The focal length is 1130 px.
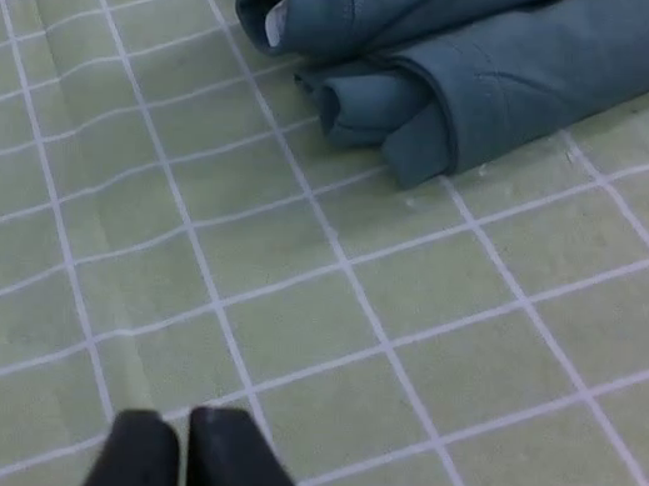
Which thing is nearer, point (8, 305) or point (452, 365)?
point (452, 365)

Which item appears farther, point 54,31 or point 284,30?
point 54,31

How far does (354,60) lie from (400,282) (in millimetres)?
97

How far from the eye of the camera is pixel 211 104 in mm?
469

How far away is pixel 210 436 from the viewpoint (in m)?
0.109

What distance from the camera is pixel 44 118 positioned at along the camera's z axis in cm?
47.5

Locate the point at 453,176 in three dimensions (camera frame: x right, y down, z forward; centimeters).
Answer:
(4.6, -2.4, 42.2)

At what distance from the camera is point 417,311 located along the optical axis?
0.387 metres

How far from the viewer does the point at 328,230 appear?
41.5cm

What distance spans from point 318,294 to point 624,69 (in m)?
0.137

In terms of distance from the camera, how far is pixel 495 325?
38.1 cm

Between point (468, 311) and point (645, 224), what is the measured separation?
7.0 cm

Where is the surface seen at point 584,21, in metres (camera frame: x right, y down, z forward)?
(0.092, -0.080, 0.421)

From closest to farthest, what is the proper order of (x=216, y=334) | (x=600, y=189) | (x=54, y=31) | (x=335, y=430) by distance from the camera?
(x=335, y=430) < (x=216, y=334) < (x=600, y=189) < (x=54, y=31)

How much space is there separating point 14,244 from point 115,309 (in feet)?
0.188

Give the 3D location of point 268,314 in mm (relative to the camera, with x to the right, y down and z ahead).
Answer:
(-19, 25, 391)

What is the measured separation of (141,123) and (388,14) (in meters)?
0.112

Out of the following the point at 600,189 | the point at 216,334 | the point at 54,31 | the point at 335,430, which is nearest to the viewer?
the point at 335,430

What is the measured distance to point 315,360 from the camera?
377 mm

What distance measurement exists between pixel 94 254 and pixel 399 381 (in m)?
0.126

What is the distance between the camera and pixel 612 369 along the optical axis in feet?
1.202

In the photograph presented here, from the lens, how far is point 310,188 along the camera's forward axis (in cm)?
43.1

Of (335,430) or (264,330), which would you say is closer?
(335,430)
